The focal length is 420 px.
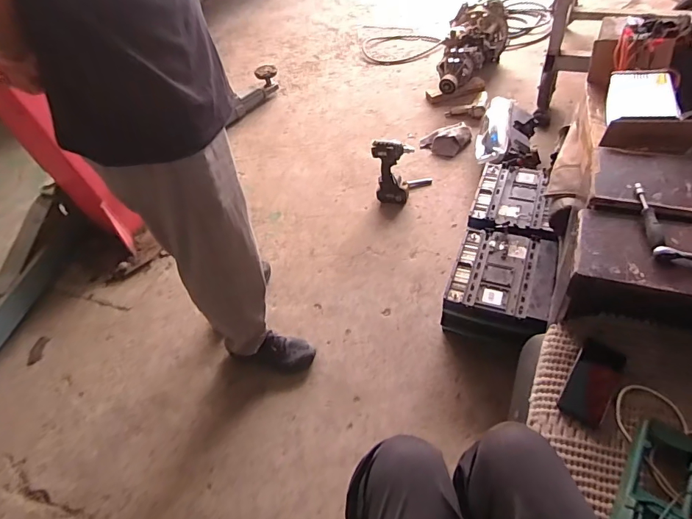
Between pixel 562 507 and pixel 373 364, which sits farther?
pixel 373 364

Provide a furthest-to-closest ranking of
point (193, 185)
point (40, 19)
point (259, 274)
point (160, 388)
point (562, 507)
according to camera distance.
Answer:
point (160, 388)
point (259, 274)
point (193, 185)
point (40, 19)
point (562, 507)

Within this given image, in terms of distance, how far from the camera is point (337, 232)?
1688mm

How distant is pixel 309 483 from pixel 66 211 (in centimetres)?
145.2

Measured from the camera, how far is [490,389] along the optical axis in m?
1.165

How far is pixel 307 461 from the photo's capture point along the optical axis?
1136mm

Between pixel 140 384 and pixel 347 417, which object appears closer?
pixel 347 417

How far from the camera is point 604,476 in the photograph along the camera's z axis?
2.213ft

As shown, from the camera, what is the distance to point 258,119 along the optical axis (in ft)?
7.665

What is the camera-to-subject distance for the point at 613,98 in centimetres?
118.1

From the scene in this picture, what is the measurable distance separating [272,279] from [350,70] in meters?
1.657

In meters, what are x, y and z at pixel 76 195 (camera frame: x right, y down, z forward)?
(-0.972, -0.232, 1.646)

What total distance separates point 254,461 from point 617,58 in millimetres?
1565

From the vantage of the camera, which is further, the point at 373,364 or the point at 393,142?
the point at 393,142

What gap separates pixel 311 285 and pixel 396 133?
99.8 cm

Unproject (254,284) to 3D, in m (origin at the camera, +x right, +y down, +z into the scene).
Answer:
(-0.224, 0.061, 1.080)

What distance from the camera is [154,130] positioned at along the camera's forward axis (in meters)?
0.713

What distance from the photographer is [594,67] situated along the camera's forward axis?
122.9 centimetres

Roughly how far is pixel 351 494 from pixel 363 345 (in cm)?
66.3

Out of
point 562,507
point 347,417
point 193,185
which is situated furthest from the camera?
point 347,417

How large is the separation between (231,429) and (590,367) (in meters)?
0.964

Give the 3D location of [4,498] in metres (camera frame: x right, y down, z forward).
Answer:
(-0.899, 0.637, 1.223)

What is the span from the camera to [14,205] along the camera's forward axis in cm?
213.1
